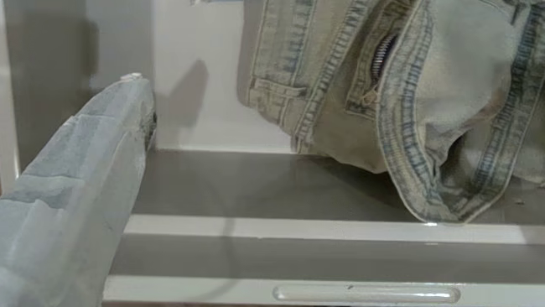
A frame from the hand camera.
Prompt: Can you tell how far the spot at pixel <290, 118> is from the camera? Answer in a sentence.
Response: Looking through the camera, the spot at pixel <290, 118> is about 50 centimetres away.

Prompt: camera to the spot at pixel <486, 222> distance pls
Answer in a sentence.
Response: The spot at pixel <486, 222> appears at a camera distance of 41 centimetres.

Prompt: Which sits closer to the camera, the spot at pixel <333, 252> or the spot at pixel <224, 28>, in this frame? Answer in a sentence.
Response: Comparing how far the spot at pixel <333, 252> and the spot at pixel <224, 28> are from the camera, the nearer is the spot at pixel <333, 252>.

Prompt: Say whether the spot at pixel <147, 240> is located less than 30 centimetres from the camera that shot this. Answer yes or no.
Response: No

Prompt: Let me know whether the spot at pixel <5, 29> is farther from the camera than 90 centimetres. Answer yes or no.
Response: No

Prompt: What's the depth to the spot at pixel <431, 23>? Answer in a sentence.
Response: The distance between the lens and the spot at pixel <431, 23> is 38 centimetres.

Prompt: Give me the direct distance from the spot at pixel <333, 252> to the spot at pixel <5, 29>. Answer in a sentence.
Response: The distance separating the spot at pixel <333, 252> and the spot at pixel <5, 29> is roughly 27 centimetres.

